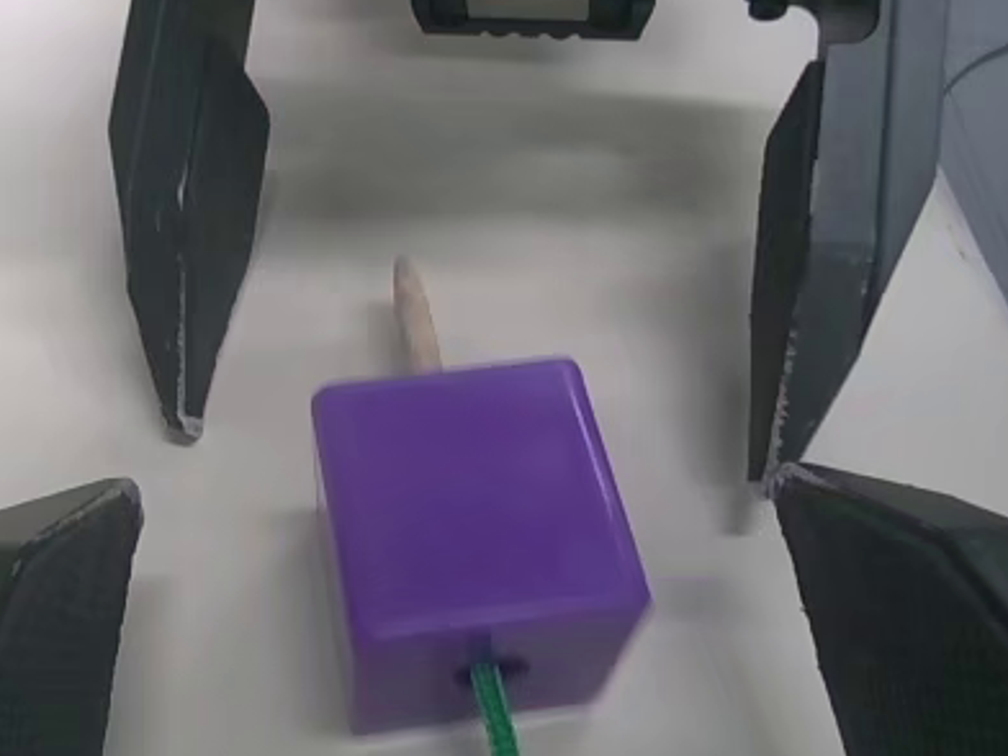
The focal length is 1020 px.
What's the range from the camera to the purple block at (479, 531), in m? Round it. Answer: 0.10
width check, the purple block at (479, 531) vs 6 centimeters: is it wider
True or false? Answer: false
